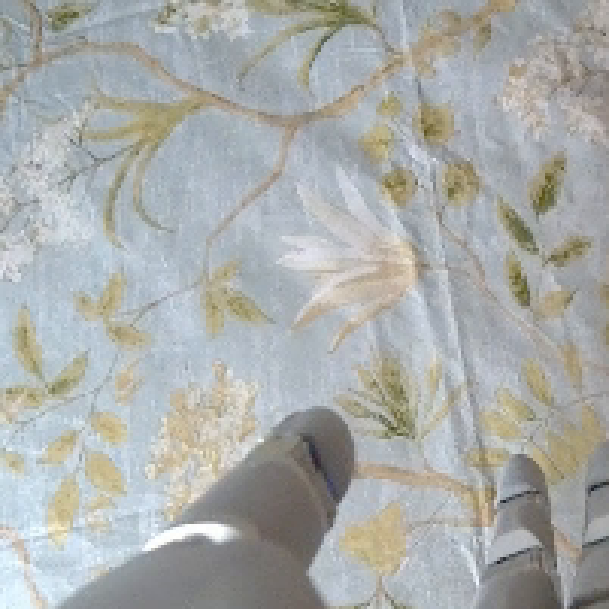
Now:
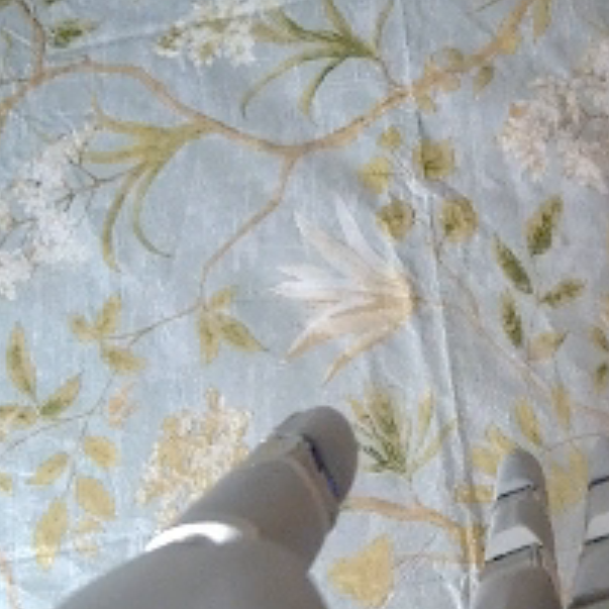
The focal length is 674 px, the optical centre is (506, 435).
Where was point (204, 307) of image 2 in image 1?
[208, 281]
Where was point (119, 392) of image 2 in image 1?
[126, 368]
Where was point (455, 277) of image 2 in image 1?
[460, 241]
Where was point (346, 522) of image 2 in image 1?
[357, 491]
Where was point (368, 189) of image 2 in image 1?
[369, 157]
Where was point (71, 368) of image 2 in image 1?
[77, 346]
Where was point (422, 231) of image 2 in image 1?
[425, 197]
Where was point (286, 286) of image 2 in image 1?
[289, 257]
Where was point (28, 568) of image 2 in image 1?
[42, 546]
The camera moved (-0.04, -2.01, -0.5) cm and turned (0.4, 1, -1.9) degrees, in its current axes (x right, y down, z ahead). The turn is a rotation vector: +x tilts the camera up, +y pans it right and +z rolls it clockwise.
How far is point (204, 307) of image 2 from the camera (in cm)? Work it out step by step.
In image 1: (208, 281)
Lens distortion: small, but non-square pixels can throw off triangulation
Estimated depth ≈ 47.2 cm
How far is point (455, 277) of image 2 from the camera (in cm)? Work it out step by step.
In image 1: (460, 241)
Lens distortion: small, but non-square pixels can throw off triangulation
Estimated depth ≈ 48.0 cm
